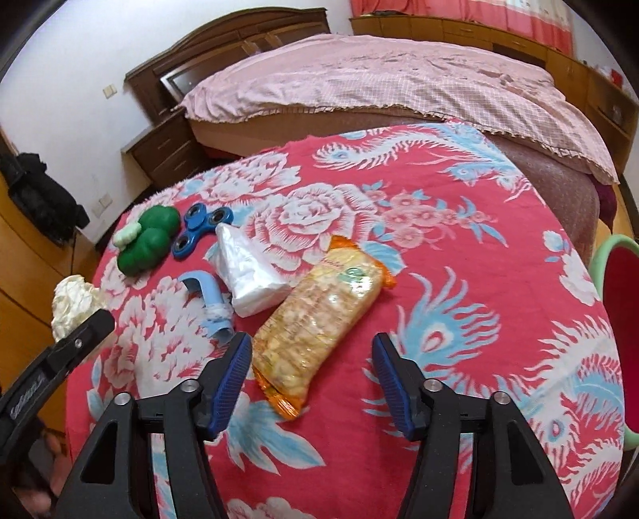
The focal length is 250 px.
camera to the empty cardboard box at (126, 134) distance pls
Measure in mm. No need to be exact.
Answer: The camera can't see the empty cardboard box from here.
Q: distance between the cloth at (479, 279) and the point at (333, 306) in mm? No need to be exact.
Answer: About 98 millimeters apart.
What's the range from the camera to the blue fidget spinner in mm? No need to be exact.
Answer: That's 221 millimeters.
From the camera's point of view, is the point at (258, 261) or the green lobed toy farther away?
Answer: The green lobed toy is more distant.
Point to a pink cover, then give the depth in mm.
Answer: (380, 76), 533 millimeters
